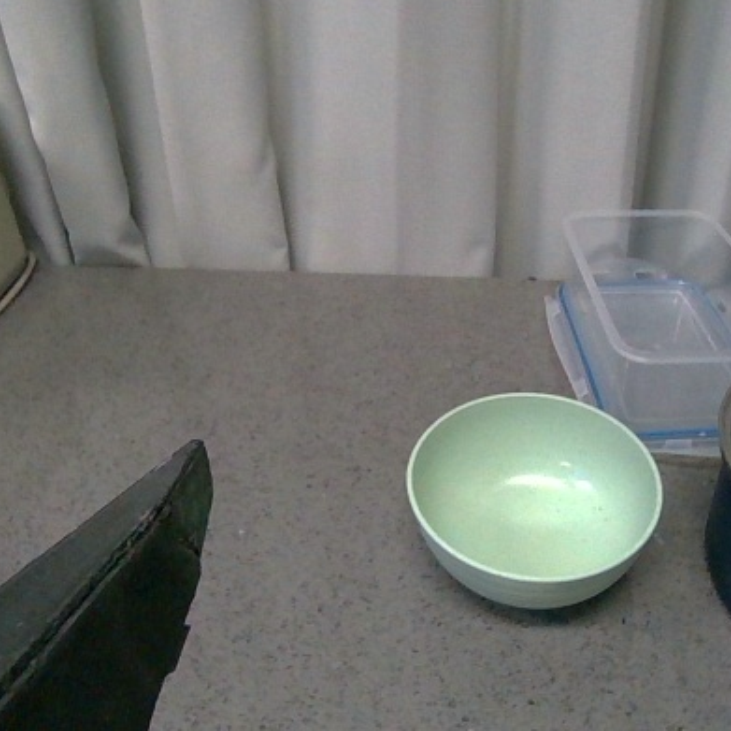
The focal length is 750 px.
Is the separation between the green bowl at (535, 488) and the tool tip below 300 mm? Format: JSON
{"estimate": false}
